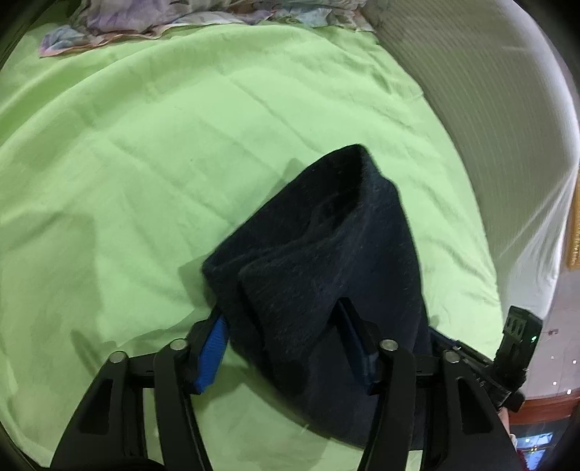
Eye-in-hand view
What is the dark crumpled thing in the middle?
It is a bunched-up piece of dark cloth, probably a garment.
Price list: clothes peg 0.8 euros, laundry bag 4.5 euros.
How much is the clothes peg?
0.8 euros
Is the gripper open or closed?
It looks open.
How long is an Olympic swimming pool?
An Olympic swimming pool is 50 metres long.
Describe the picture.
A black gripper reaches toward a crumpled dark cloth lying on light green fabric, with patterned fabric at the top and white fabric on the right.
Find the depth of point (223, 384). Give it in cm.
12.2 cm
